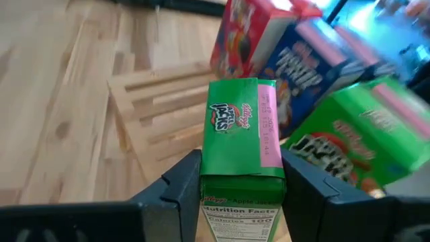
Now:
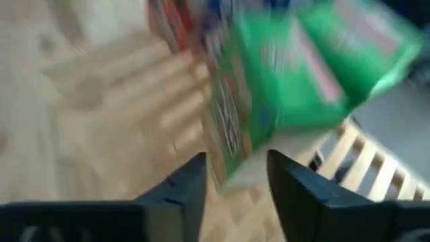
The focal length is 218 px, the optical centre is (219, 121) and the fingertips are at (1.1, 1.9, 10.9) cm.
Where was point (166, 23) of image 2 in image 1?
[227, 69]
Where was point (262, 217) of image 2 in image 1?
out of view
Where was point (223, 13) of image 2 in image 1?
[278, 72]
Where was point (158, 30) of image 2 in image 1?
[217, 71]
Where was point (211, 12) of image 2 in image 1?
[268, 67]
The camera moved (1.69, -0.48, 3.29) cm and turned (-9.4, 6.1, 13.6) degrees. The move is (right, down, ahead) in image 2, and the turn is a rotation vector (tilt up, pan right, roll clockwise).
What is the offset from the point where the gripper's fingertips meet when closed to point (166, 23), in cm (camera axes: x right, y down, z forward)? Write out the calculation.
In image 1: (227, 69)
Lens distortion: small
Without the rotation = (227, 69) rotated by (9.4, -6.1, -13.6) degrees = (186, 32)
Parallax in x = 186 - 166 = 20 px
Pixels from centre = 186 - 219 = -33 px
Depth = (focal length · move right - pixels from centre · move ahead) / parallax = (218 · 1.69 - (-33) · 3.29) / 20 = (368.42 - (-108.57)) / 20 = 476.99 / 20 = 23.8 cm
Right of the camera = (x - centre x) · depth / focal length = (166 - 219) · 23.8 / 218 = -5.8 cm
Down from the camera = (y - centre y) · depth / focal length = (23 - 121) · 23.8 / 218 = -10.7 cm
From the fingertips = (right, down, depth) - fingertips = (-5.8, -10.7, 23.8) - (1.1, 1.9, 10.9) = (-6.9, -12.6, 12.9) cm
If I closed now, would that point be between the fingertips? no
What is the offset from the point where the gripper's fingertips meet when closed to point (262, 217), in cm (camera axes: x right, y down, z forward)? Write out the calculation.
In image 1: out of view, so can't triangulate
Estimated depth ≈ 19.6 cm
Right of the camera = (x - centre x) · depth / focal length = (262 - 219) · 19.6 / 218 = 3.9 cm
Down from the camera = (y - centre y) · depth / focal length = (217 - 121) · 19.6 / 218 = 8.6 cm
From the fingertips = (right, down, depth) - fingertips = (3.9, 8.6, 19.6) - (1.1, 1.9, 10.9) = (2.8, 6.7, 8.7) cm
If I closed now, would that point be between the fingertips? no
